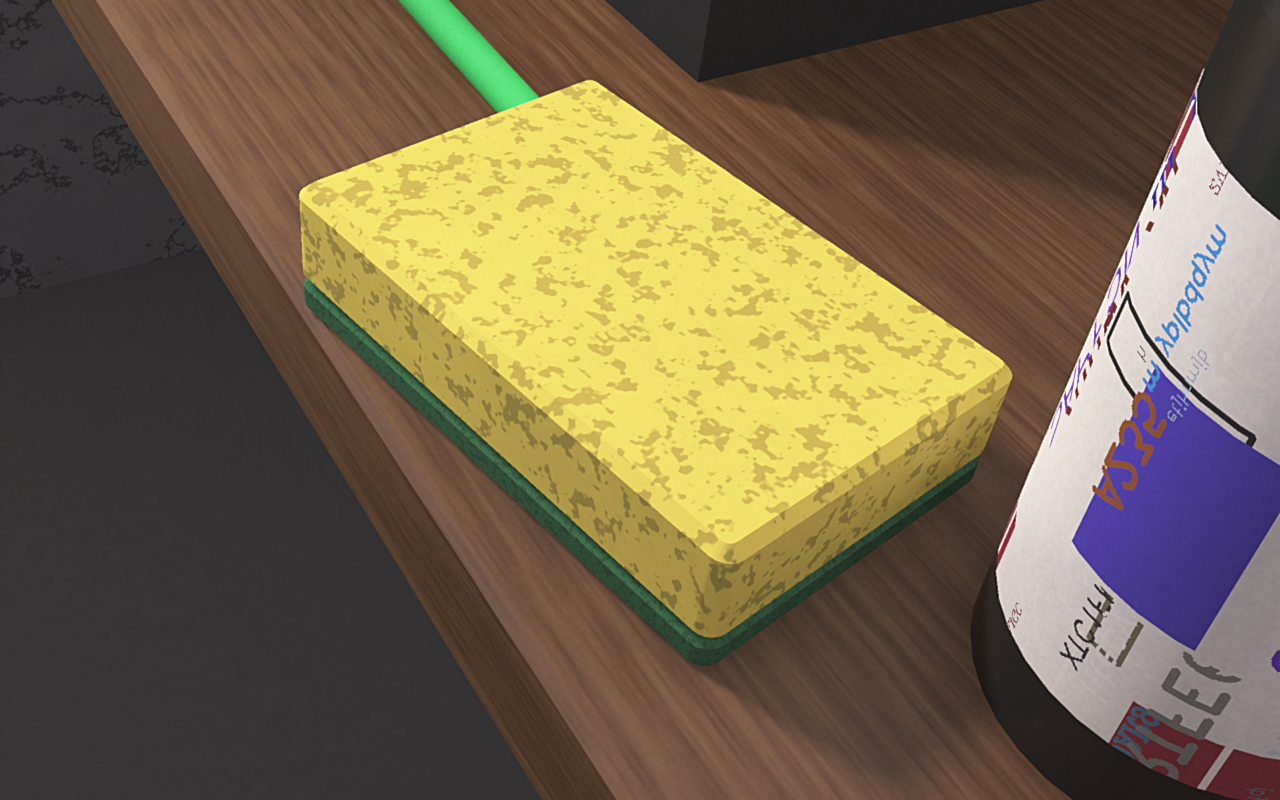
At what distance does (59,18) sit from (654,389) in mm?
1250

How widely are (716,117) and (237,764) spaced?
0.907m

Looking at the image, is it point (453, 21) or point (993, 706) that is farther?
point (453, 21)

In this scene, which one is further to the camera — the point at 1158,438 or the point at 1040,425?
the point at 1040,425

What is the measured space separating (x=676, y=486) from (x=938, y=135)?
16.4cm

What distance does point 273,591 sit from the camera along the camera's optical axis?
123.5 centimetres

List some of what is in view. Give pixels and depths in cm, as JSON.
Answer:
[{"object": "sponge", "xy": [649, 357], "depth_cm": 23.2}]

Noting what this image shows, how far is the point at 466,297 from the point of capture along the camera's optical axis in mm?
237

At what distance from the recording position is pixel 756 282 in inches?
9.81

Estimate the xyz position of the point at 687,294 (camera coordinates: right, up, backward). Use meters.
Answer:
(0.008, 0.018, -0.244)

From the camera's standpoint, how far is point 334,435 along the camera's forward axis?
0.276m

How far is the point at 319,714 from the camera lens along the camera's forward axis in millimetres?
1153

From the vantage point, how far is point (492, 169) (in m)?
0.264

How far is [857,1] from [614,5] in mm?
61

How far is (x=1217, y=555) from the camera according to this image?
0.575 ft

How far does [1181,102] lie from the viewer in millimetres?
368

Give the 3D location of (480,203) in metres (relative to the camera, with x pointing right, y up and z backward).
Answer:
(-0.028, 0.034, -0.256)
